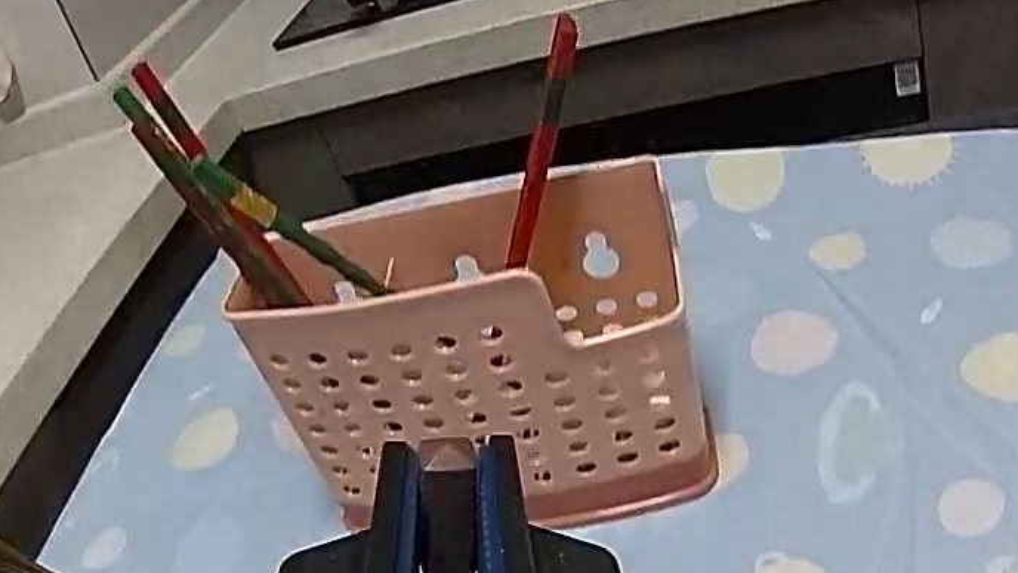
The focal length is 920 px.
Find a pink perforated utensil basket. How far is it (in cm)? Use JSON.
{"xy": [564, 357], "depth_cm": 35.6}
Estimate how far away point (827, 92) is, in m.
0.807
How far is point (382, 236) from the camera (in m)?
0.408
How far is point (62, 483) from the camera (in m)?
0.598
